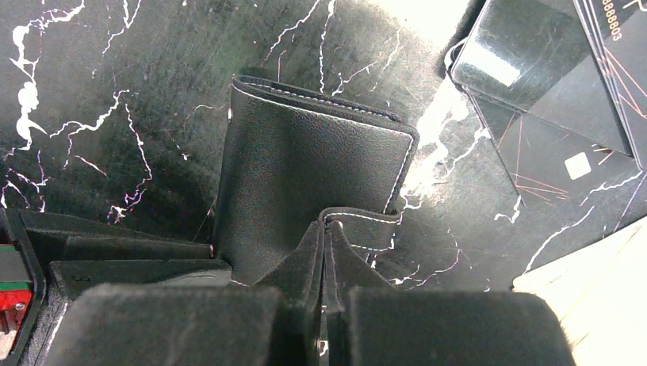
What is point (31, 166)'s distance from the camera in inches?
6.73

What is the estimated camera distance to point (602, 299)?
0.567ft

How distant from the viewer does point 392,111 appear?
0.489 feet

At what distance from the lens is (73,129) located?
0.161 metres

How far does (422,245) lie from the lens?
176 millimetres

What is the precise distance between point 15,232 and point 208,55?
0.311 feet

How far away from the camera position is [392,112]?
5.88 inches

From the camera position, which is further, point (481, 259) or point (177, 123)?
point (481, 259)

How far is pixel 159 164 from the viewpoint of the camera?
0.545 feet

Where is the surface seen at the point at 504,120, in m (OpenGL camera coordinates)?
(0.078, 0.027, -0.146)

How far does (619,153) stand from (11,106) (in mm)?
276

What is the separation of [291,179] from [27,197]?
141 millimetres

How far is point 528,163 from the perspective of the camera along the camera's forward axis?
0.153 m

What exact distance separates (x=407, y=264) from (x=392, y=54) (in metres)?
0.106

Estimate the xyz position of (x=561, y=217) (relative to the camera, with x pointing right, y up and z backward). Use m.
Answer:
(0.117, -0.017, -0.165)

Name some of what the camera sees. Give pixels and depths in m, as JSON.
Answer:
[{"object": "black card holder", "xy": [309, 157], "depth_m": 0.150}, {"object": "pale card", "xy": [602, 308], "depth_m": 0.173}]

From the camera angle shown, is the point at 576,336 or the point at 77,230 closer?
the point at 77,230
